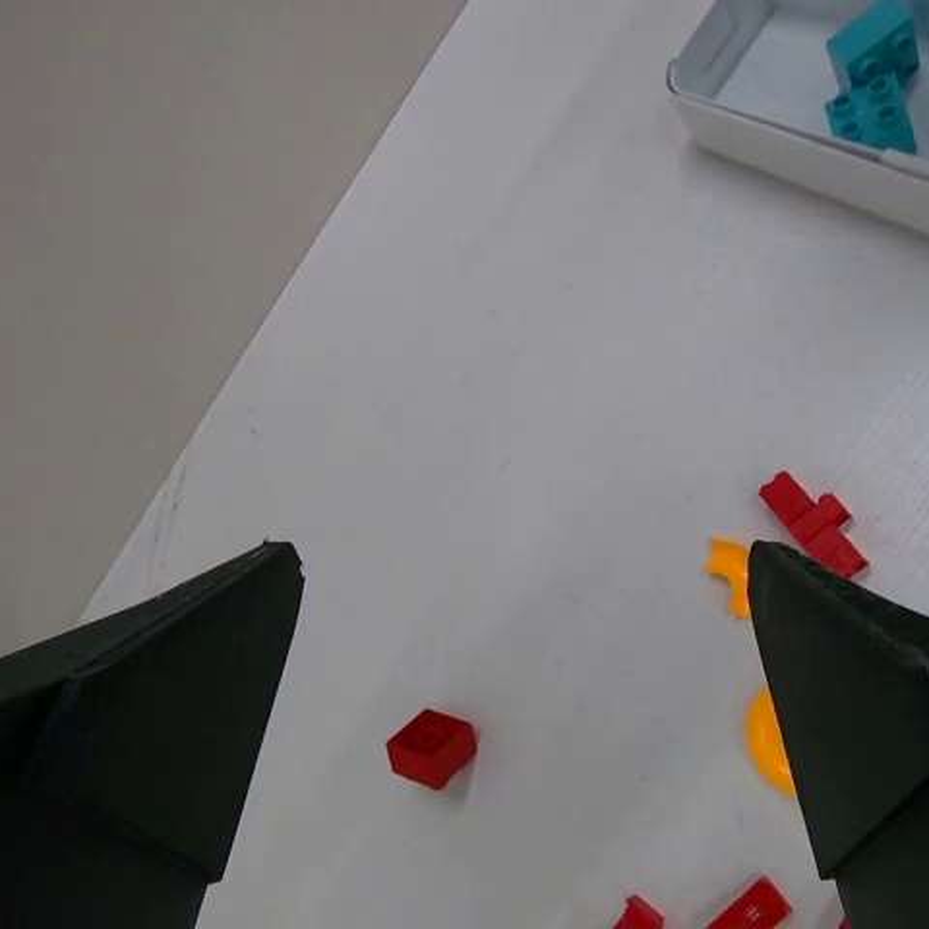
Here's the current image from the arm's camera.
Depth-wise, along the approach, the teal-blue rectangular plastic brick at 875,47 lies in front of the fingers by 27 cm.
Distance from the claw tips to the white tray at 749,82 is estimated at 35 cm.
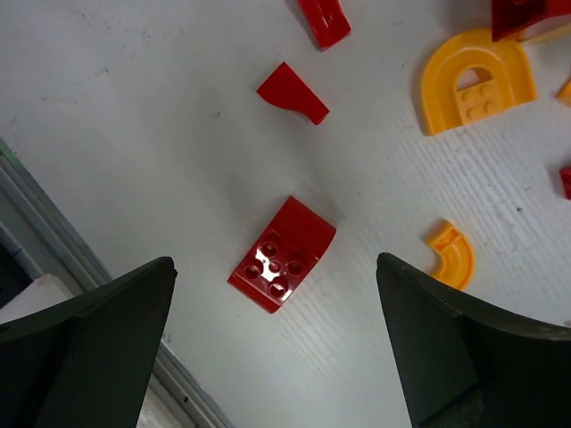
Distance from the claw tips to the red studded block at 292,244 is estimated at 4 cm.
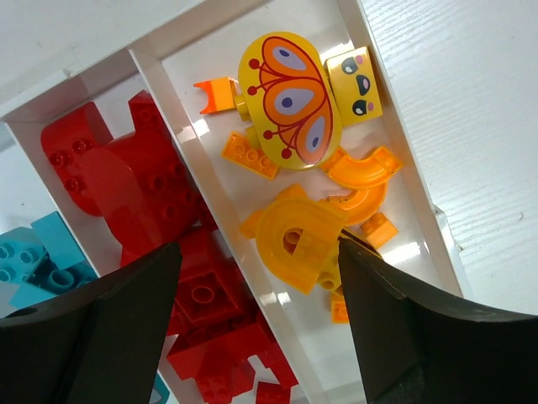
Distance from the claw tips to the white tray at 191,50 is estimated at 11 cm.
